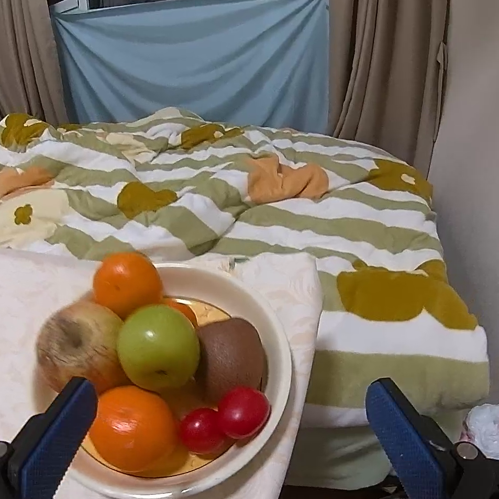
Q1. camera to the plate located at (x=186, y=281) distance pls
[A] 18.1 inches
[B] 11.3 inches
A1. [B]

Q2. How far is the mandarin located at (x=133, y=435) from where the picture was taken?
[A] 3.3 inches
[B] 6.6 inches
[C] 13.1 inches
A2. [B]

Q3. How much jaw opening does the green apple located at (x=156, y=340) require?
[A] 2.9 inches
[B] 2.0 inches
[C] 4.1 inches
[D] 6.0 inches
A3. [B]

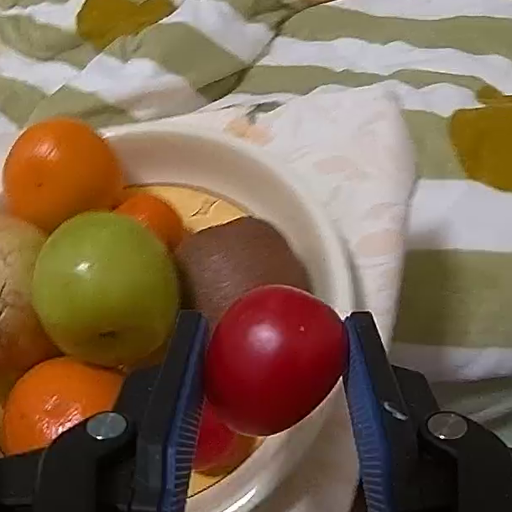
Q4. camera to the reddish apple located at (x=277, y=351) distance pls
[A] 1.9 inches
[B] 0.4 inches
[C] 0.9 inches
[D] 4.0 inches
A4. [D]

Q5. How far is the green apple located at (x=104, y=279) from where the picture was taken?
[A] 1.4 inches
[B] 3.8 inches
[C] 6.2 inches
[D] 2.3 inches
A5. [C]

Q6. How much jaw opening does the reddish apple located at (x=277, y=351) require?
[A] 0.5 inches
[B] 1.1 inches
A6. [B]

